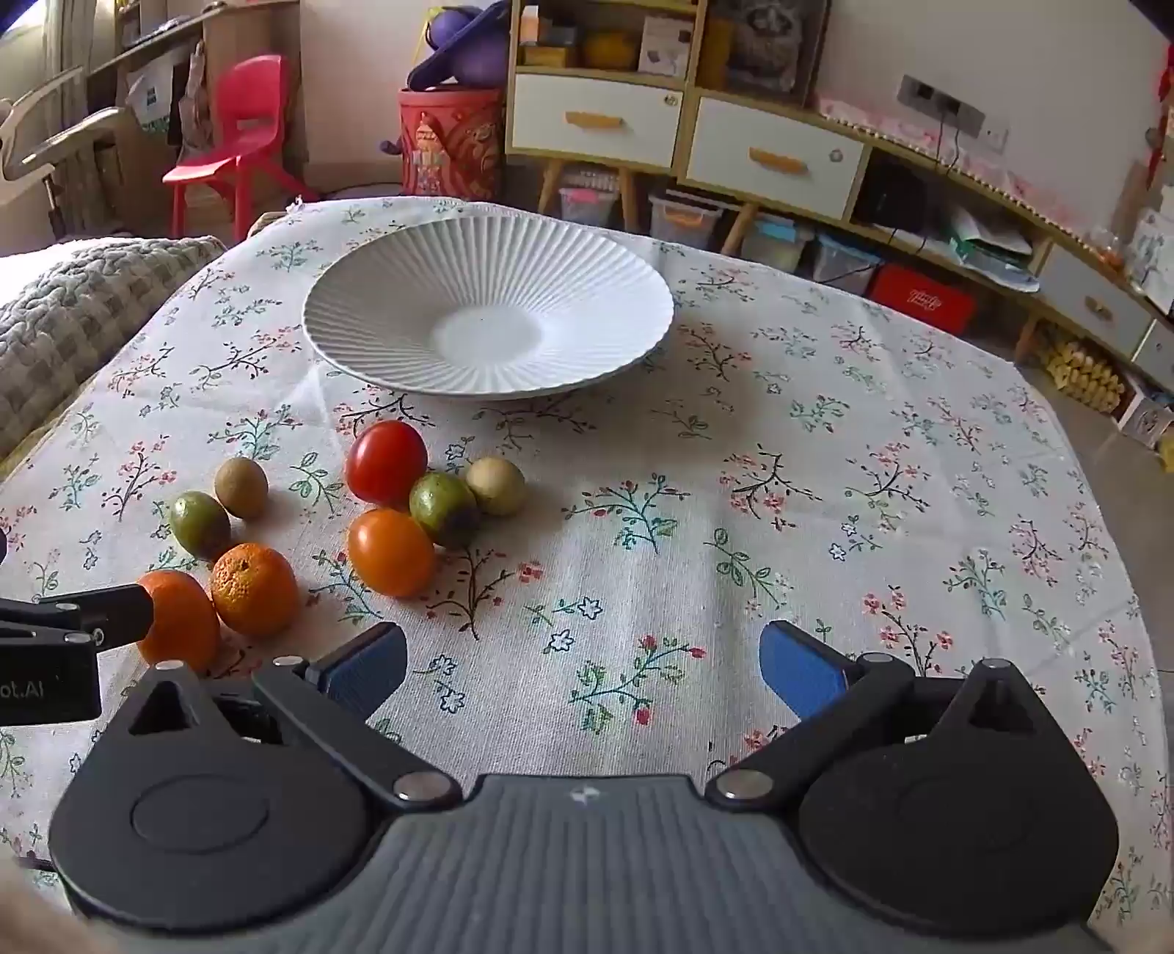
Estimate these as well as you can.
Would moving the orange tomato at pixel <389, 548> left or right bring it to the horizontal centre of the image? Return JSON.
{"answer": "right"}
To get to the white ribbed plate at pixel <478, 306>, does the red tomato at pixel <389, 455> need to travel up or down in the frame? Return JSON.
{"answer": "up"}
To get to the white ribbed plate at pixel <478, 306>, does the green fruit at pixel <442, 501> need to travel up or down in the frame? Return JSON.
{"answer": "up"}
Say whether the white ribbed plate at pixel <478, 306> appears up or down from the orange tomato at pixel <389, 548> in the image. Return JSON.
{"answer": "up"}
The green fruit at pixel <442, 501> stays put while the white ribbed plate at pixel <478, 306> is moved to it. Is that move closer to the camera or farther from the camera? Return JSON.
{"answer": "closer"}
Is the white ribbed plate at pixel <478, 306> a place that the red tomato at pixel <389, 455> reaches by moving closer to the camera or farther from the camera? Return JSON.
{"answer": "farther"}
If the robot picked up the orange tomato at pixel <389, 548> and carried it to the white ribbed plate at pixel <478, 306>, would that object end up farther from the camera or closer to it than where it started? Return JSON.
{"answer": "farther"}
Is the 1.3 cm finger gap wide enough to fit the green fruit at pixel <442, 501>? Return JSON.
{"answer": false}
